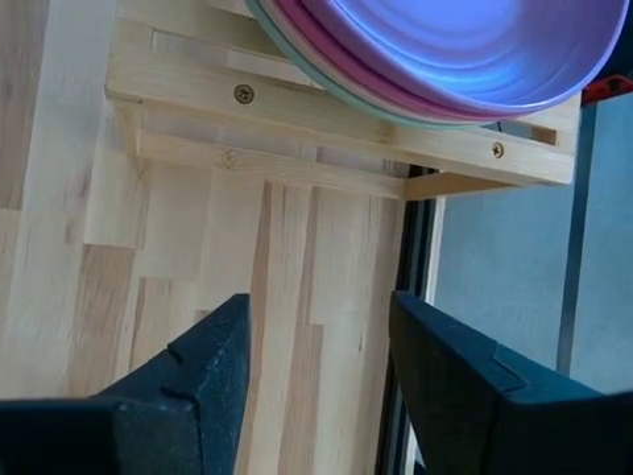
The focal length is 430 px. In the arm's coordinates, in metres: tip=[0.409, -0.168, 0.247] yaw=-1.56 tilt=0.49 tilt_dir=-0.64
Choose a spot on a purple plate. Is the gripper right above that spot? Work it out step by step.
Purple plate: pixel (495, 57)
Going straight down, the gripper lands at: (199, 268)
Error right in the image ≈ 0.092 m
Error up in the image ≈ 0.095 m
Image right, in the arm's axes = (cos(yaw), sin(yaw)) = (cos(-1.56), sin(-1.56)) = (0.011, -1.000)
Image up, in the arm's axes = (-sin(yaw), cos(yaw)) = (1.000, 0.011)
Move = error right × image right + error up × image up = 0.092 × (0.011, -1.000) + 0.095 × (1.000, 0.011) = (0.096, -0.091) m
Goal = tip + move = (0.409, -0.168) + (0.096, -0.091) = (0.505, -0.259) m
Distance to move = √(0.096² + (-0.091)²) = 0.132 m
Lined up (within 0.02 m)? 0.132 ≥ 0.02, so no
